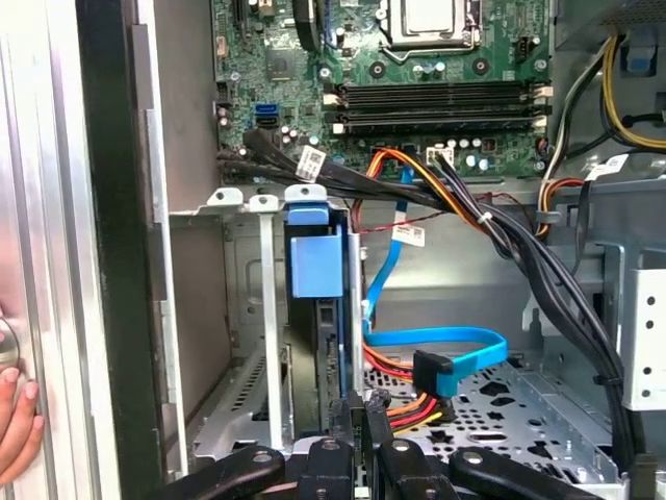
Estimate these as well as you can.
Depth to point x=410, y=232, please. Answer in centimetres. Format: JSON Answer: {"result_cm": 27.4}
What's the distance to point x=471, y=298 from the camera position in centimetres? Format: JSON Answer: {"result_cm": 33.5}
which one closer to camera, point x=452, y=130 or point x=637, y=217? Format: JSON Answer: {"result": "point x=637, y=217"}
